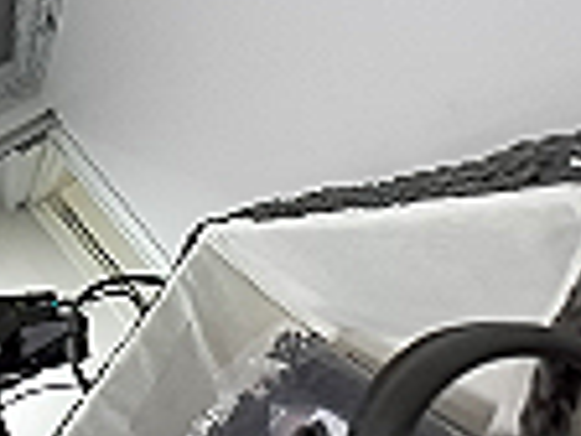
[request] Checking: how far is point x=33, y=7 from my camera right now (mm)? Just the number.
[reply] 1112
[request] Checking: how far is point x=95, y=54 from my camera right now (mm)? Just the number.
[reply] 1091
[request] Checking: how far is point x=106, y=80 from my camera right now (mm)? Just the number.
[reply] 1129
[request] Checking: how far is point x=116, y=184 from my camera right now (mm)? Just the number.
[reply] 1499
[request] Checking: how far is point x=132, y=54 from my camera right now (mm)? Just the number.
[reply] 989
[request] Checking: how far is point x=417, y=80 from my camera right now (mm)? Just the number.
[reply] 598
